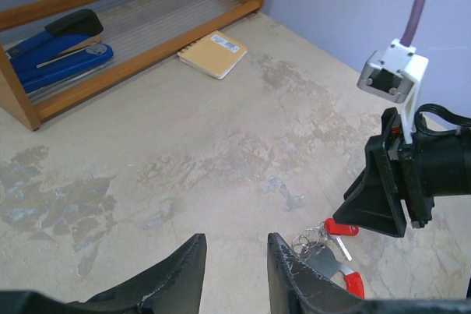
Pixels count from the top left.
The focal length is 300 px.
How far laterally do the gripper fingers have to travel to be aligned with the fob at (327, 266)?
The side-to-side move that centers the gripper on the fob at (327, 266) is 9.7 centimetres to the right.

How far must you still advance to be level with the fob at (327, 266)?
The approach-axis offset between the TCP and the fob at (327, 266) is 9.3 centimetres.

